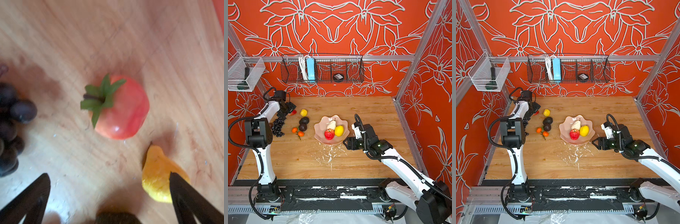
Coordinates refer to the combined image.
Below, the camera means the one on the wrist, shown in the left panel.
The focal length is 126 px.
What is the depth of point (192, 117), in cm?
20.3
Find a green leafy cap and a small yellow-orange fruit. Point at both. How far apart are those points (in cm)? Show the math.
Green leafy cap: pixel (107, 100), depth ~ 10.5 cm
Small yellow-orange fruit: pixel (157, 174), depth ~ 14.8 cm
Offset in the image plane ~ 9.9 cm
Depth offset = 14.8 - 10.5 = 4.3 cm
Distance = sqrt(offset in the image plane**2 + depth offset**2) = sqrt(9.9**2 + 4.3**2) = 10.8 cm
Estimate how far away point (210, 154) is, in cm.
23.2
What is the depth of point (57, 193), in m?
0.149
